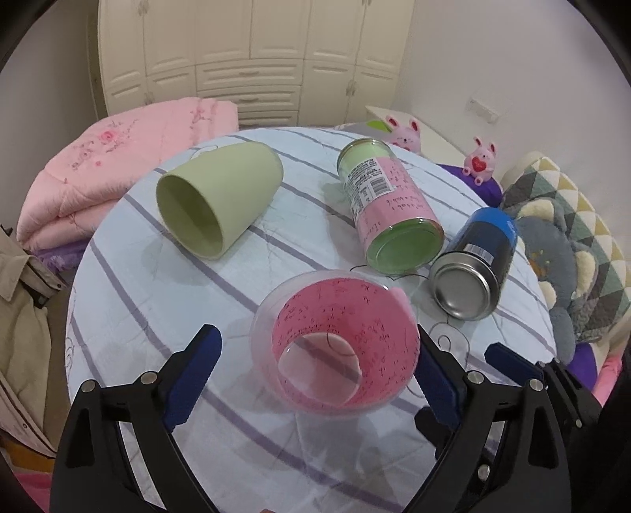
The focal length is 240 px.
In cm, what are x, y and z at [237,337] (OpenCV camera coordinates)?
(-4.8, 5.2, 15.1)

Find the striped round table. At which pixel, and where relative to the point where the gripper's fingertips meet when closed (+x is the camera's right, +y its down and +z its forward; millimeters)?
(157, 299), offset (-117, -4, 27)

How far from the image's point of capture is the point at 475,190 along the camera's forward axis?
650 millimetres

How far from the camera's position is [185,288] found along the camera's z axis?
16.8cm

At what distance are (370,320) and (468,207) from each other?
274 mm

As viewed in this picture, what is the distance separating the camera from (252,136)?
1.097 feet

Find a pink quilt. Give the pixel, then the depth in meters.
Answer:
(118, 166), 0.538 meters

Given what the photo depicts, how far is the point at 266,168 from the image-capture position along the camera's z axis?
0.20 metres

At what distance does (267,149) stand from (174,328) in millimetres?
169

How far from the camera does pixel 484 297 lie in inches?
5.62

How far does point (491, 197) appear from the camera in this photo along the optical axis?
0.67 meters

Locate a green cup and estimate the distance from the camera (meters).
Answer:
[217,201], 0.147 meters

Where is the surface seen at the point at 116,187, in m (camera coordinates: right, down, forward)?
(-0.564, -0.212, 0.517)

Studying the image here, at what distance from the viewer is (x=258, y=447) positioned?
4.19 inches

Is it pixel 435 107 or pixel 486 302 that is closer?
pixel 486 302

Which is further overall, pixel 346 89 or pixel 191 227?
pixel 346 89

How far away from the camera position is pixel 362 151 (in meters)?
0.22

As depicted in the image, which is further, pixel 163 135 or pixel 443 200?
pixel 163 135

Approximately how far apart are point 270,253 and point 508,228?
0.734ft

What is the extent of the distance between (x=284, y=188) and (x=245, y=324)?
0.15 metres

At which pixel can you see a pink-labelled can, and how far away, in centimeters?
(390, 208), 16.5 centimeters
